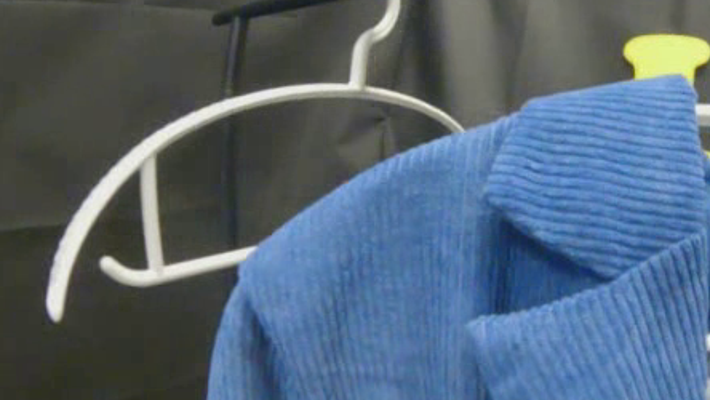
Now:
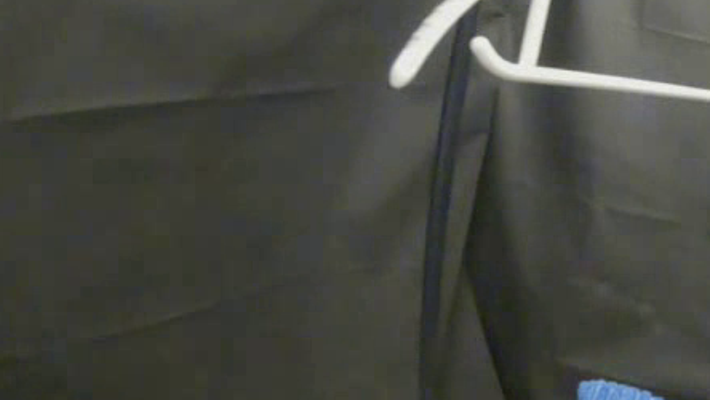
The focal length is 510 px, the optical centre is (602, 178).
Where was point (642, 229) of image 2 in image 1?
hidden
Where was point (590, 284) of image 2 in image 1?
hidden
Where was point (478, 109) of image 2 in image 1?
hidden
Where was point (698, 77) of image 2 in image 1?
hidden
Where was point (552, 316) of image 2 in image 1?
hidden
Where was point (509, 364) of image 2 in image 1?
hidden
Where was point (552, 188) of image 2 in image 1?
hidden
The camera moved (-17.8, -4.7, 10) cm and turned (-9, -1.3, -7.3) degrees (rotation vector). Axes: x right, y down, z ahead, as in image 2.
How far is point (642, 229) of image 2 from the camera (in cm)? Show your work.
Match in image 1: hidden, so can't triangulate
Depth by eye ~ 49.5 cm
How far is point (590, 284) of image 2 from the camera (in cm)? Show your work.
Match in image 1: hidden, so can't triangulate
Depth by eye ~ 51.5 cm
